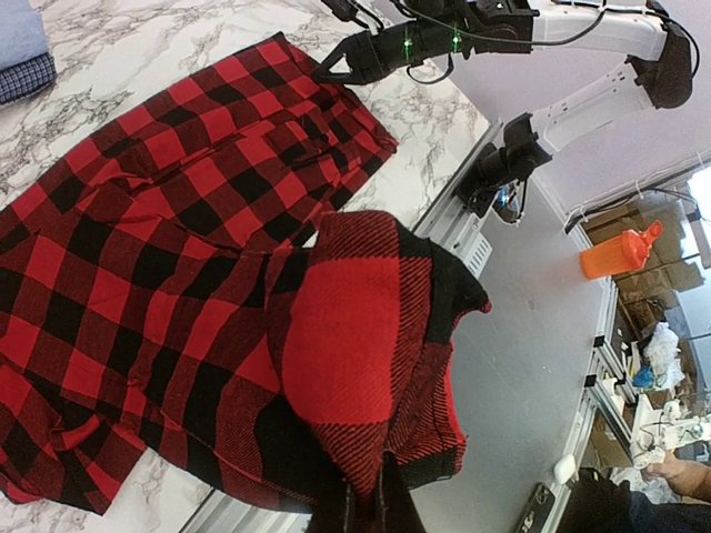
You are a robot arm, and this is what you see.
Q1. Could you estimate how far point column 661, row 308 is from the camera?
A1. Approx. 2424 mm.

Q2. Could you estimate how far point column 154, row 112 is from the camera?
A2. Approx. 363 mm.

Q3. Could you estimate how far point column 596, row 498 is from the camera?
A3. Approx. 606 mm.

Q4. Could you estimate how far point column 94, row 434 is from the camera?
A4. Approx. 252 mm.

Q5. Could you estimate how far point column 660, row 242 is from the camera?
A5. Approx. 2111 mm.

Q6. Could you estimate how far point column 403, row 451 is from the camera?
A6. Approx. 98 mm.

